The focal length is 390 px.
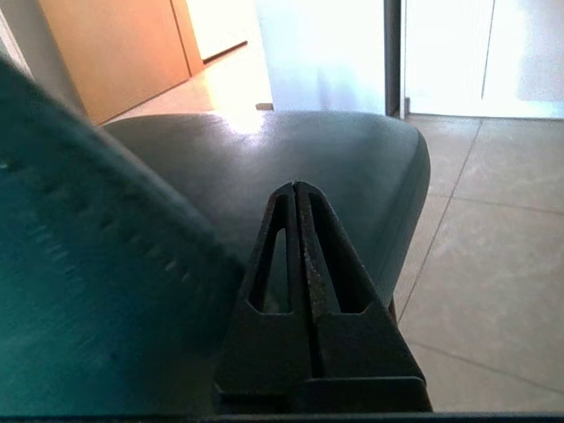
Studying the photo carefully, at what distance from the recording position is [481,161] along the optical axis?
1368 millimetres

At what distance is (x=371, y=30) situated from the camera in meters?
1.65

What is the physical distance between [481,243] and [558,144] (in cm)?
60.2

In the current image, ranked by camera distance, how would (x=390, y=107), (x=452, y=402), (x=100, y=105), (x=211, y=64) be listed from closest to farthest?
(x=452, y=402) < (x=390, y=107) < (x=100, y=105) < (x=211, y=64)

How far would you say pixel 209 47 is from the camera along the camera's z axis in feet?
10.30

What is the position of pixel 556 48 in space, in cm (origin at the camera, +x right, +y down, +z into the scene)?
(96.6, -57.5, 140.7)

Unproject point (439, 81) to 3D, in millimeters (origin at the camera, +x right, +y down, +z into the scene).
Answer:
(673, -556, 1692)

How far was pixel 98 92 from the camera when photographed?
94.84 inches

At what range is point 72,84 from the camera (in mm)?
2232

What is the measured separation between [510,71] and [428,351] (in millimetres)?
1222

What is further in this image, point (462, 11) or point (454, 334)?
point (462, 11)

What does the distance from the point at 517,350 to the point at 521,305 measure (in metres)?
0.12

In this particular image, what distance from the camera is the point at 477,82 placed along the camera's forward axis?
5.291 feet

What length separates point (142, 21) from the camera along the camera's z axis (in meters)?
2.54

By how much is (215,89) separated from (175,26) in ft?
1.94

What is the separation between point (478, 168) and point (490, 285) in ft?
1.76

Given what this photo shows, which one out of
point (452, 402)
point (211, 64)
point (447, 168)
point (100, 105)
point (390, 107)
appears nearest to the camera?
point (452, 402)

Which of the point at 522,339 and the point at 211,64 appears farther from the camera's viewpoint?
the point at 211,64

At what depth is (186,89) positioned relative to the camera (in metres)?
2.79

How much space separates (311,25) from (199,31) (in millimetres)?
1567

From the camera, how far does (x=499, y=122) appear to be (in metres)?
1.55

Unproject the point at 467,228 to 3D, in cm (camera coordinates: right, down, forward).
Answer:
(52.0, 4.7, 111.7)
